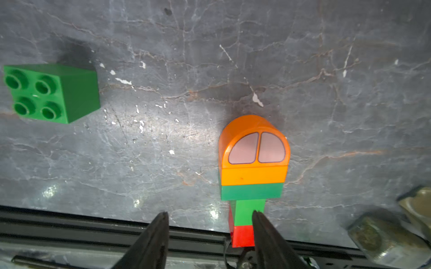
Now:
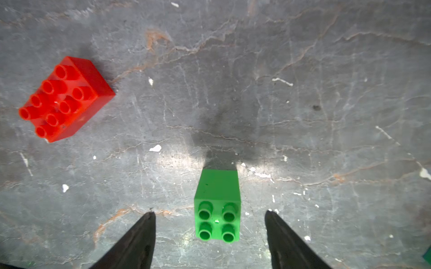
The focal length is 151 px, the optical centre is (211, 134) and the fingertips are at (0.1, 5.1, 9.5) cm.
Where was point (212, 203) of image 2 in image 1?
[27, 74]
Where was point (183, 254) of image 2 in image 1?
[52, 165]
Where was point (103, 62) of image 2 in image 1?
out of view
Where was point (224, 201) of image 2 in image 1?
[40, 74]
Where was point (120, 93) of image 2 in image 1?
out of view
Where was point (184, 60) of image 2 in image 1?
out of view
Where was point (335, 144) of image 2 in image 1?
[187, 57]
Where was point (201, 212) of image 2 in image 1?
[8, 78]
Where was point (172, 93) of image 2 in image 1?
out of view
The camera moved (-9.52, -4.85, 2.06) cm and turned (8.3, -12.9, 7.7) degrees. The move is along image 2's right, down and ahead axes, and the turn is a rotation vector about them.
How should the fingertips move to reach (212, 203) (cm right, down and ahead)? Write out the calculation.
Same point in image 1: (27, 74)
Lens distortion: small
Without the rotation = (27, 74) rotated by (-8.3, 12.9, -7.7) degrees = (95, 124)
Disparity in x = 95 - 212 = -117 px
Pixels from centre = 95 - 211 = -116 px
Depth = (focal length * move right - pixels from centre * move ahead) / disparity = (151 * (-9.52) - (-116) * 2.06) / (-117) = (-1437.52 - (-238.96)) / (-117) = -1198.56 / (-117) = 10.2 cm
Right of the camera ~ 0.1 cm
Down from the camera ~ 4.4 cm
Offset = (right, down, depth) - fingertips = (0.1, 4.4, 10.2) - (0.1, 5.1, 9.5) = (0.0, -0.7, 0.7) cm
Would closing now pinch that exact spot? maybe
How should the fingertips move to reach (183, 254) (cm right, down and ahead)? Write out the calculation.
Same point in image 1: (52, 165)
Lens distortion: small
Without the rotation = (52, 165) rotated by (-8.3, 12.9, -7.7) degrees = (111, 197)
Disparity in x = 111 - 183 = -72 px
Pixels from centre = 111 - 211 = -100 px
Depth = (focal length * move right - pixels from centre * move ahead) / disparity = (151 * (-9.52) - (-100) * 2.06) / (-72) = (-1437.52 - (-206)) / (-72) = -1231.52 / (-72) = 17.1 cm
Right of the camera ~ -3.2 cm
Down from the camera ~ 12.7 cm
Offset = (right, down, depth) - fingertips = (-3.2, 12.7, 17.1) - (0.1, 5.1, 9.5) = (-3.3, 7.6, 7.6) cm
Would closing now pinch that exact spot? no
